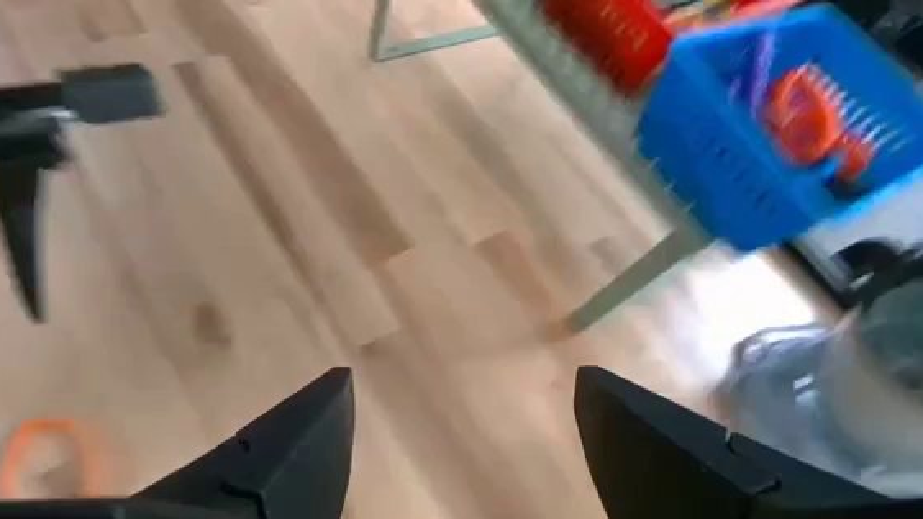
Prompt: If I poke the red basket @ column 613, row 30 on its right side, will it slide toward the centre of the photo? Answer in JSON.
Response: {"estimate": "yes"}

Prompt: Which vertical rule-of-thirds line is the red basket @ column 613, row 30 nearer to: right or left? Answer in JSON.
Response: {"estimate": "right"}

